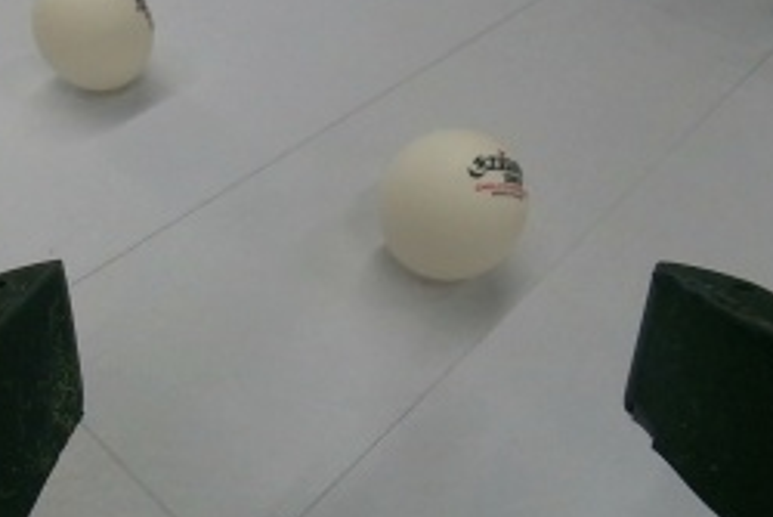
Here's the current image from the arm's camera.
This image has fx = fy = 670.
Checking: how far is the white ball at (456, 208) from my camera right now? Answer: Around 163 millimeters.
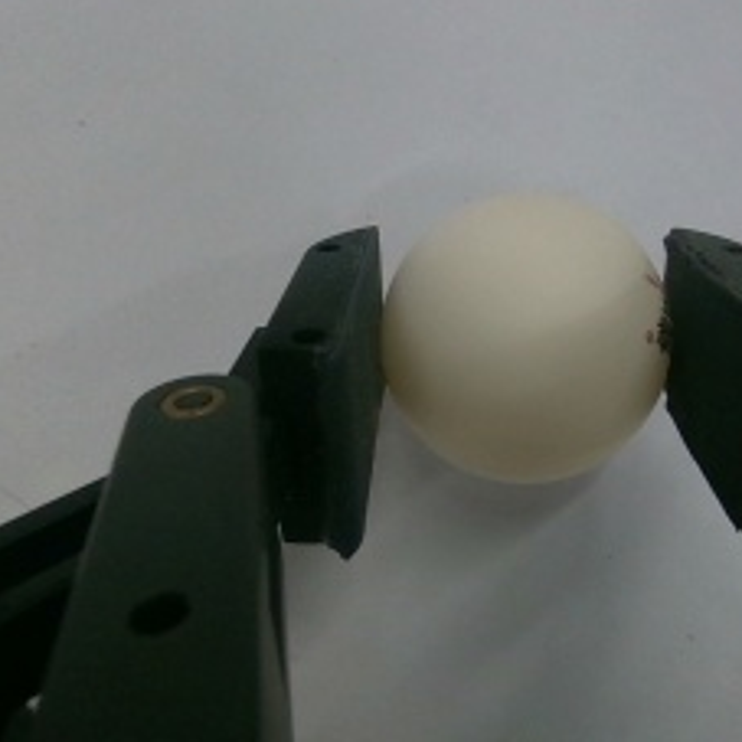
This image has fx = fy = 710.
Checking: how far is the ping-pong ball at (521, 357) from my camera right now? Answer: Around 79 millimeters.
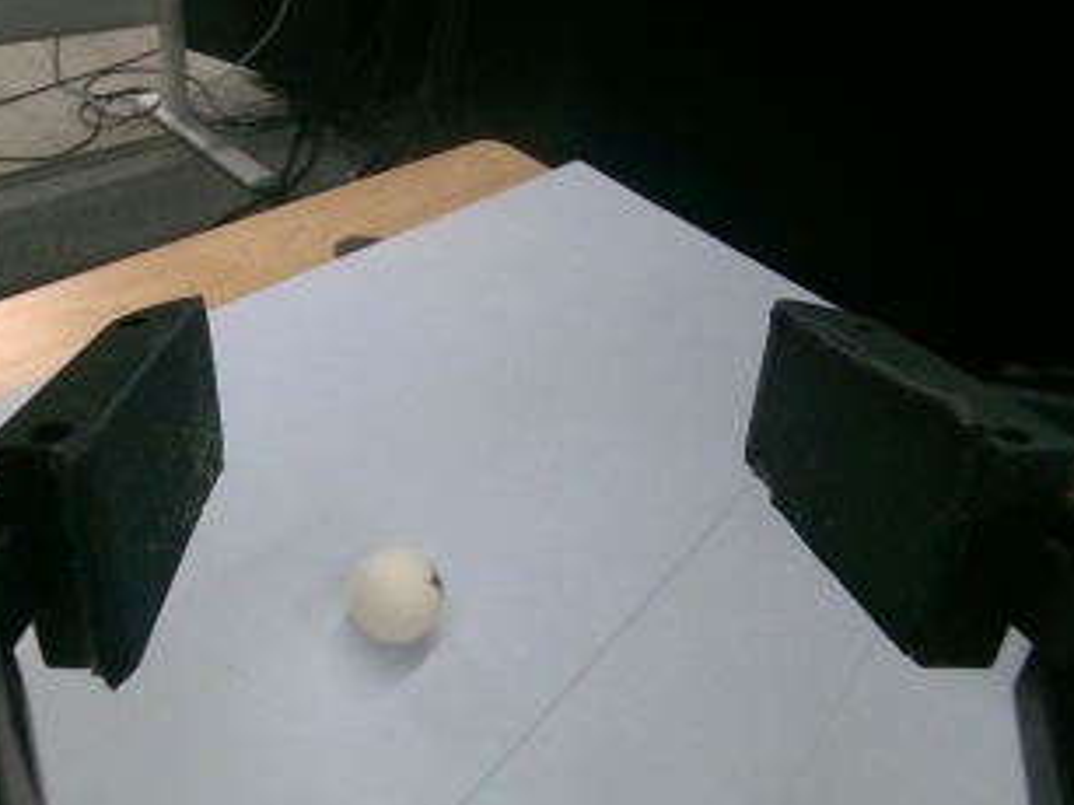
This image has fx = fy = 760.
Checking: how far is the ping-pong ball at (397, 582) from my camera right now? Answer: Around 309 millimeters.
